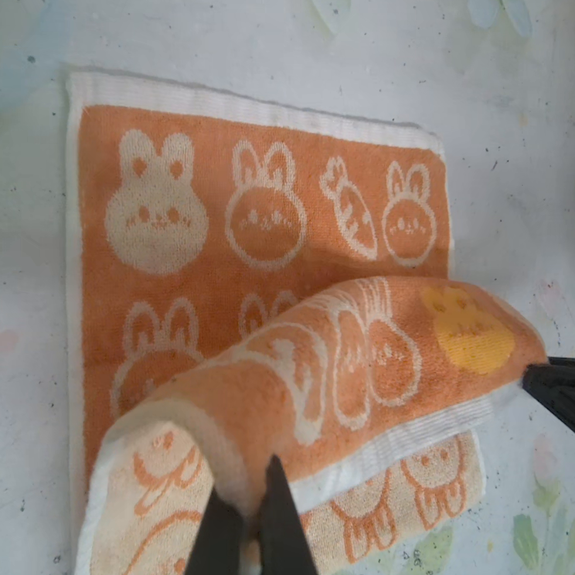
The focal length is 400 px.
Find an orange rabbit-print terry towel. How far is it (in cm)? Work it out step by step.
Position in the image: (231, 201)
Edges: (70, 348), (540, 343)
Size in pixels = √((540 - 70)² + (348 - 343)²) = 470 px
True size ≈ 25.0 cm
Depth = focal length · true size / size in pixels = 400 · 25.0 / 470 = 21.3 cm
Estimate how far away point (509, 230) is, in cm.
32.5
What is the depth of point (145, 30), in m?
0.197
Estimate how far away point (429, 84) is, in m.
0.289
